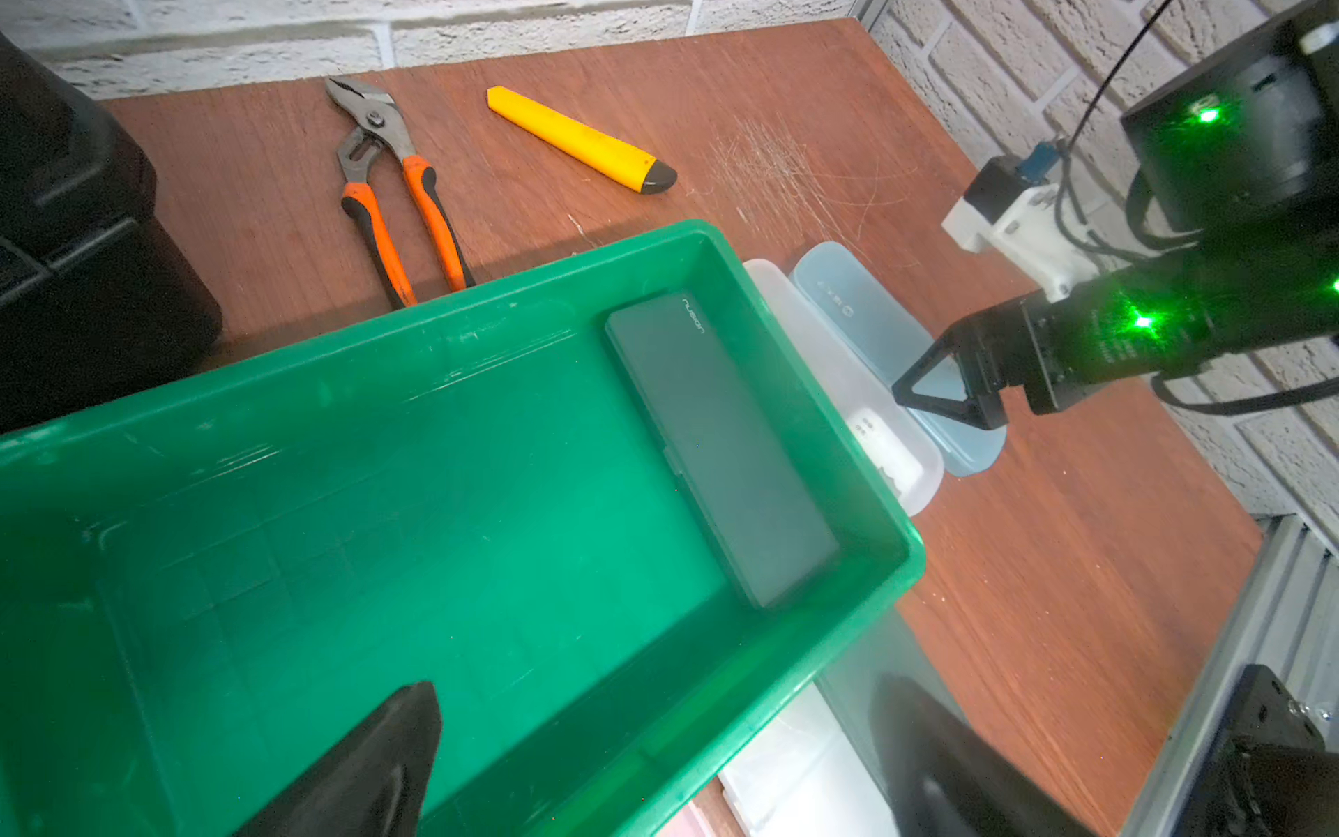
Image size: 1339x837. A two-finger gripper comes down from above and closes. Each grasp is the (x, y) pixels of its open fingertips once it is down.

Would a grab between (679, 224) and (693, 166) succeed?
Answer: No

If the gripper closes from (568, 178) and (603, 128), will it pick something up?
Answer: Yes

